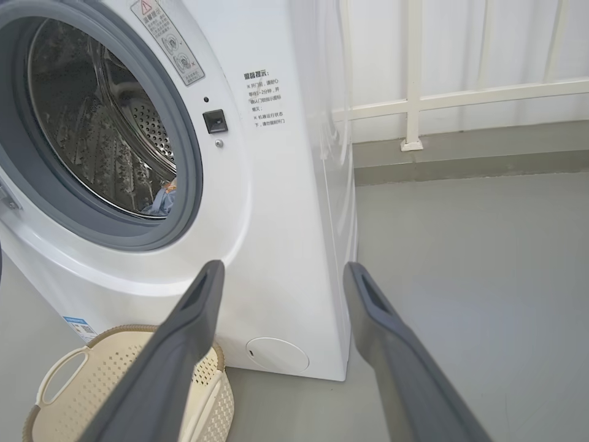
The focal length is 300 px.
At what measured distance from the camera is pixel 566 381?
45.0cm

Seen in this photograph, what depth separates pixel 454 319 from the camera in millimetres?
574

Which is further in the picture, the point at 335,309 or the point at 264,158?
the point at 335,309

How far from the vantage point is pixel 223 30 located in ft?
0.759

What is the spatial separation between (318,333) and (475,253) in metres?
0.477

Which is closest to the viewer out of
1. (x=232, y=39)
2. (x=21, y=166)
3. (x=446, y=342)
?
(x=232, y=39)

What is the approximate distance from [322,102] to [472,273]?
1.796ft

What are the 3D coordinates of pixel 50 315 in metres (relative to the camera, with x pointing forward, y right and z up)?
(0.750, -0.660, -0.258)

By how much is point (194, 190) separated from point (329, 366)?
1.109 feet

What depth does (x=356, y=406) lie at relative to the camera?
0.475 metres

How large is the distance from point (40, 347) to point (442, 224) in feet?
3.537

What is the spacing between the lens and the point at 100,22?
0.848ft

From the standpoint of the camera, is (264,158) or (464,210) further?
(464,210)

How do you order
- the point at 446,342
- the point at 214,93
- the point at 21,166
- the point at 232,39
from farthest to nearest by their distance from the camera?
1. the point at 446,342
2. the point at 21,166
3. the point at 214,93
4. the point at 232,39

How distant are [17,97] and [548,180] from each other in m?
1.224

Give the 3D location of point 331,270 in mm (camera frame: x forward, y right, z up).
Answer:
(367, 45, -60)

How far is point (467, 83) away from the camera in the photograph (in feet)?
3.160

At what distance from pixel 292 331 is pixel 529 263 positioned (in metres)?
0.548

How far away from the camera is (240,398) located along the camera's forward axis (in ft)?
1.693

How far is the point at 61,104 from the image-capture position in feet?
1.617

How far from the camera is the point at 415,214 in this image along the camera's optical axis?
866 millimetres

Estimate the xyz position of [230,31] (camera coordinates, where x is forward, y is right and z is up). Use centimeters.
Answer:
(23.1, -5.1, 15.1)

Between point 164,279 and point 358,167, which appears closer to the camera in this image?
point 164,279
